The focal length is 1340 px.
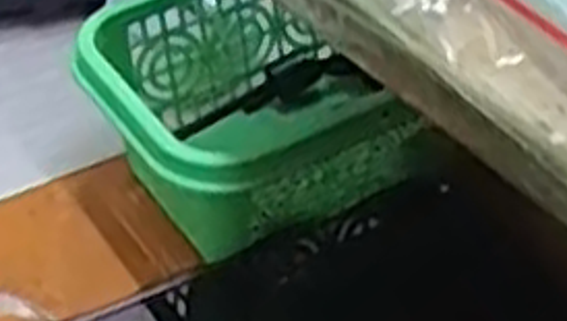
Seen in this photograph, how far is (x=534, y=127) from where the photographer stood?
269 millimetres

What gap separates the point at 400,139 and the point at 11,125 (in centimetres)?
14.7

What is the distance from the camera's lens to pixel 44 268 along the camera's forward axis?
0.428 m

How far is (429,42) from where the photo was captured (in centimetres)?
29.1

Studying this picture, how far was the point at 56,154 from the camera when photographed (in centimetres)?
46.8

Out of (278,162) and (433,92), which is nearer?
(433,92)

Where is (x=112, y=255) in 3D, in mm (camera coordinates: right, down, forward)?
(-56, 31, 440)

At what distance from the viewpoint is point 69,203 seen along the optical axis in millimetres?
450

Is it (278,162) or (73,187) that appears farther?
(73,187)

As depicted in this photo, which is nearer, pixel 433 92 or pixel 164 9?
pixel 433 92

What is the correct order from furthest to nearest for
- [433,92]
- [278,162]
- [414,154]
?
[414,154], [278,162], [433,92]

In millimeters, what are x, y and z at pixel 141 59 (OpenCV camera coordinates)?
(-47, -34, 446)

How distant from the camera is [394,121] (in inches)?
15.77

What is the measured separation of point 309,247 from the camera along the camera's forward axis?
430 millimetres

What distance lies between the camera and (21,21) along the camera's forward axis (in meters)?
0.527

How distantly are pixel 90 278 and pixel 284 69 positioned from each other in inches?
4.07

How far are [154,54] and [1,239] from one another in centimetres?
8.0

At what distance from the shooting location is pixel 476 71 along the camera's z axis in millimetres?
282

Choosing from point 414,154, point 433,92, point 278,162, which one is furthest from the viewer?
point 414,154

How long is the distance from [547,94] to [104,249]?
0.206 meters

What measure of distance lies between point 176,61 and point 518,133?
204mm

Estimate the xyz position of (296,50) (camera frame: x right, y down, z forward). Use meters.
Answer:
(0.005, -0.039, 0.474)

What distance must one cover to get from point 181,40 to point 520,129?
7.94 inches
